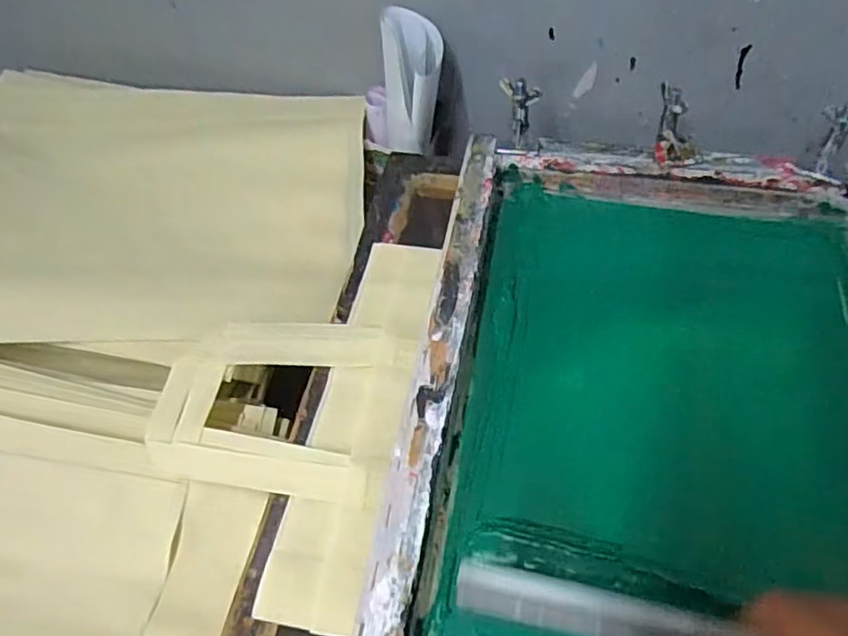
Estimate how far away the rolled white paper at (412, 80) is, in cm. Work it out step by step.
Edge pixels: (409, 9), (417, 154)
Actual size ~ 14.5 cm
Size in the image = sqrt((417 - 409)**2 + (154 - 9)**2) = 145 px
Focal length ~ 640 px
Distance = focal length * actual size / size in the image = 640 * 14.5 / 145 = 64.0 cm
